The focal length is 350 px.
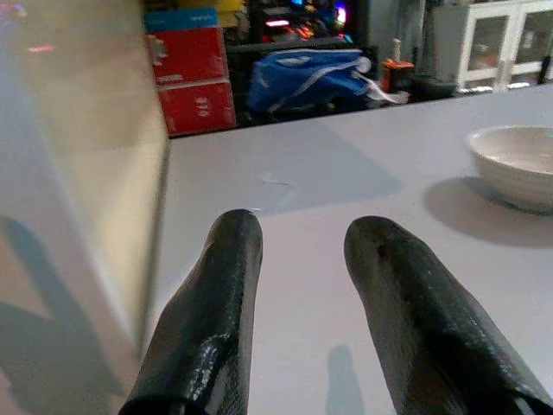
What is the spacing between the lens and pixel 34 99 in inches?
7.44

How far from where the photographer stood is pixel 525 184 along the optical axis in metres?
0.330

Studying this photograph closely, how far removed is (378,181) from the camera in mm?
460

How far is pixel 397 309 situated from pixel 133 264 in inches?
11.26

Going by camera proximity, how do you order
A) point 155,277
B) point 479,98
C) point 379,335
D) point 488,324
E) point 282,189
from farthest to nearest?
point 479,98 → point 282,189 → point 155,277 → point 379,335 → point 488,324

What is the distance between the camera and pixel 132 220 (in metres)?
0.342

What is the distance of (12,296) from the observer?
213 mm

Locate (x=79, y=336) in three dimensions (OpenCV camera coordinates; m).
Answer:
(-0.135, 0.091, 0.239)

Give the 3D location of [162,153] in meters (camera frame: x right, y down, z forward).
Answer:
(-0.197, -0.088, 0.610)

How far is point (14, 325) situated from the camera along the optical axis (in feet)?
0.737

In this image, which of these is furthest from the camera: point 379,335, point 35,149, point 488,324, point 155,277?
point 155,277

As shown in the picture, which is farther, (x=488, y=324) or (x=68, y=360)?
(x=68, y=360)

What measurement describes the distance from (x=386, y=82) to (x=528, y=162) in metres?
0.533

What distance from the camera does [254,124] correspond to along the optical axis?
32.41 inches

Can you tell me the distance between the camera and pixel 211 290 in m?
0.064

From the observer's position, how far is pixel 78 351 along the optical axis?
0.803ft

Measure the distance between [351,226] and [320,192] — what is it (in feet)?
1.129

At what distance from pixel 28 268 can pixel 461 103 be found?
866 mm

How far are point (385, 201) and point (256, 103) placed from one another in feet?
1.749

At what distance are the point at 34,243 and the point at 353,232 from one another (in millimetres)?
189

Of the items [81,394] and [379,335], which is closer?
[379,335]

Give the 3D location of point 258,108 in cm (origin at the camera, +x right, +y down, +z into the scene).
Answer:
(-4.1, -23.4, 85.6)

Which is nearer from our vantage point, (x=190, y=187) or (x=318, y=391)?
(x=318, y=391)
